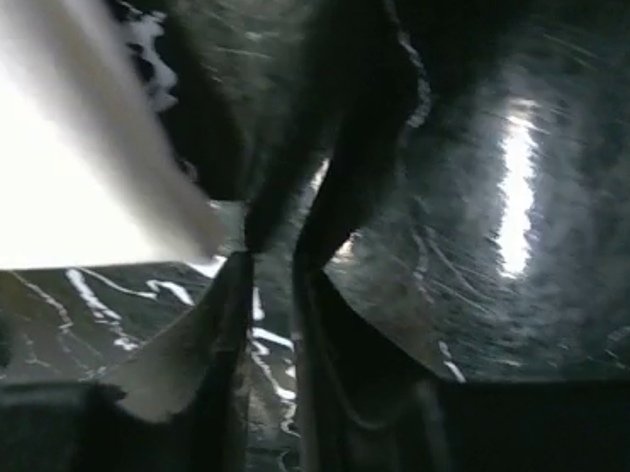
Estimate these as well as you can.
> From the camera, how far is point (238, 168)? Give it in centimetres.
I'd say 12.9 centimetres.
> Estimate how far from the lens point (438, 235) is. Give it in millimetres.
Approximately 131 millimetres.
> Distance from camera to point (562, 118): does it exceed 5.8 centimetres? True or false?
True
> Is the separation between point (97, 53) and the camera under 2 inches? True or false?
False
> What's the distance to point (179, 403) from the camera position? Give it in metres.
Looks like 0.070 metres.
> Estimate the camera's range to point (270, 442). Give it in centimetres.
Roughly 25.6 centimetres from the viewpoint.
